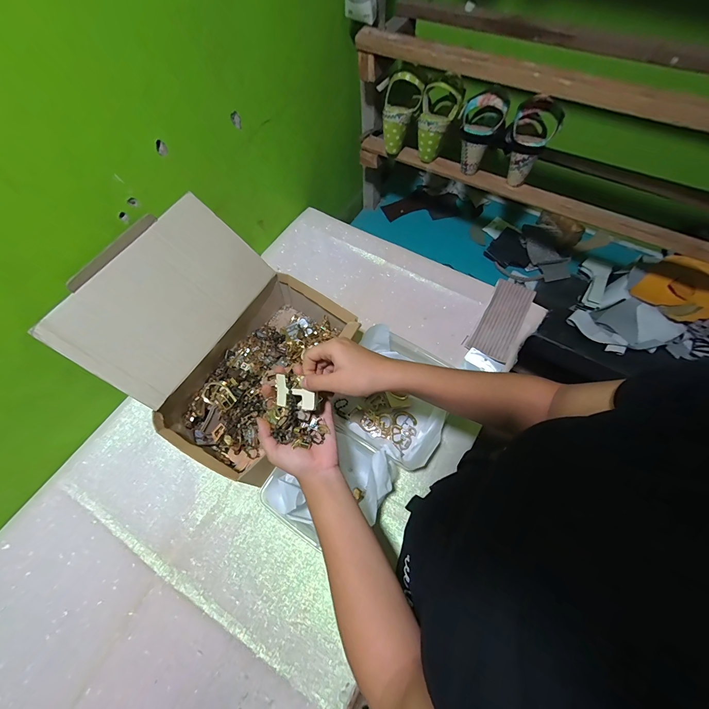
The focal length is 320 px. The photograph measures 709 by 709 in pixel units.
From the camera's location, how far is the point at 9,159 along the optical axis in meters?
0.369

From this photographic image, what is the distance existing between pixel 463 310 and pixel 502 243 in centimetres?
35.3

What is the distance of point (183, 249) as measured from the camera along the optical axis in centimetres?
54.2

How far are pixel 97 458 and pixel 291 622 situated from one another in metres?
0.436

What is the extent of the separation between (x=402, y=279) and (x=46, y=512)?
31.19 inches

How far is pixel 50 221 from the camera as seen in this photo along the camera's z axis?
42.3cm

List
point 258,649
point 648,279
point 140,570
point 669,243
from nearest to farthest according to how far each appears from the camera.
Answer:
point 258,649
point 140,570
point 669,243
point 648,279

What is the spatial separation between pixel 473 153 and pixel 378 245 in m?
0.263

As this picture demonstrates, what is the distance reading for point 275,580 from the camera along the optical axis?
496mm

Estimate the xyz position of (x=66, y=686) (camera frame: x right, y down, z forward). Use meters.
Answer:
(-0.401, 0.462, 0.451)

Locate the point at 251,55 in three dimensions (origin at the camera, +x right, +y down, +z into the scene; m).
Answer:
(-0.170, -0.493, 0.534)

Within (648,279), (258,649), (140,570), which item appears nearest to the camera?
(258,649)

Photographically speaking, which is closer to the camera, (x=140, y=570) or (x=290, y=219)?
(x=140, y=570)

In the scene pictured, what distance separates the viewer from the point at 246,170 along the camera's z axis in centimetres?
62.8

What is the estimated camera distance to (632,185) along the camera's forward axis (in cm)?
72.7

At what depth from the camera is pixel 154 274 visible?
1.735 feet

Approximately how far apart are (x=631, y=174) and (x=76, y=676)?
4.424 feet

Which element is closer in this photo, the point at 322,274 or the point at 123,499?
the point at 123,499

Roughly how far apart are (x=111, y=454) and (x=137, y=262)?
34.7 cm

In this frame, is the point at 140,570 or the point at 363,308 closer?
the point at 140,570

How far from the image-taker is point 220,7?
18.24 inches

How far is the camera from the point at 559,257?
35.50 inches

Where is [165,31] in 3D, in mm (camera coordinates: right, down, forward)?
(-245, -420, 421)
